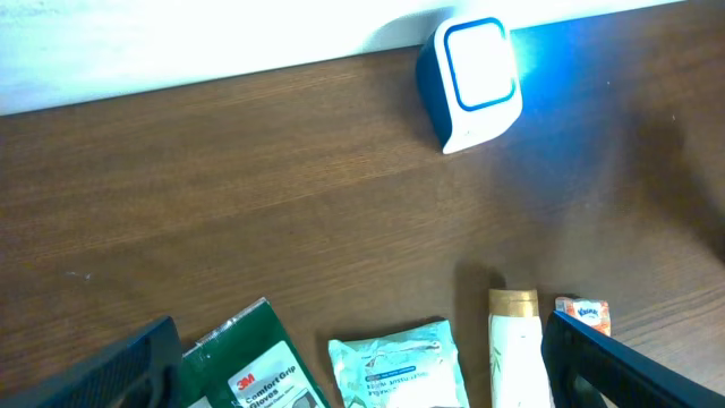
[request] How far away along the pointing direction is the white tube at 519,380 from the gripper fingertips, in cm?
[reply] About 17.3cm along the axis.
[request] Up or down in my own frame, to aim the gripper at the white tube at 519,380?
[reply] Go down.
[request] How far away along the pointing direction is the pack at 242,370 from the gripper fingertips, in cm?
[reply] About 16.3cm along the axis.
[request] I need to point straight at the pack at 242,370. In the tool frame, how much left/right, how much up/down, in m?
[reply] It's 0.110m to the left and 0.211m down in the gripper's frame.
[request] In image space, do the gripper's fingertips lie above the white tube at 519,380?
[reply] Yes.
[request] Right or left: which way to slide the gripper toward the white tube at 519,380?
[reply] The answer is right.
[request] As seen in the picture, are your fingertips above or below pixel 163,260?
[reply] In the picture, the fingertips are below pixel 163,260.
